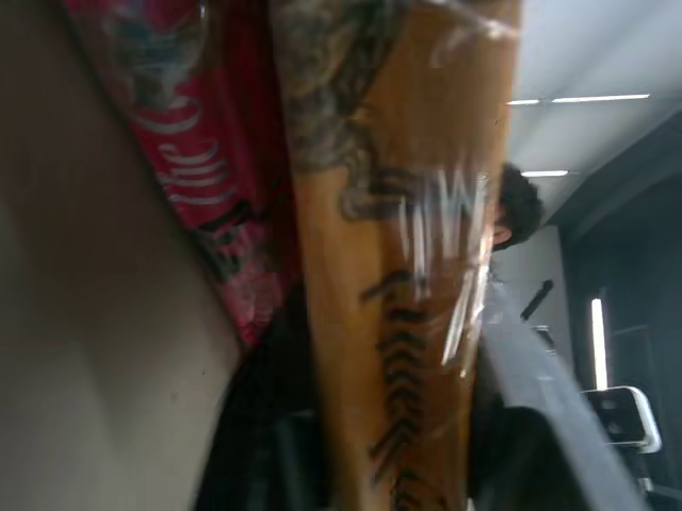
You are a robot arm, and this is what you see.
The camera sees the point at 380,476 at a depth of 0.062 m.
The point at 336,51 is at a depth of 0.049 m.
Of the point at 388,104 and the point at 211,179, the shallower in depth is the point at 388,104.
In camera coordinates, the point at 378,385 has a depth of 0.058 m.
The real-world distance between the point at 388,104 and the point at 211,179 is approximately 0.046 m.
In this image, the depth of the point at 440,412 is roughly 0.060 m.
Seen from the camera, the point at 411,471 lies at a depth of 0.062 m.
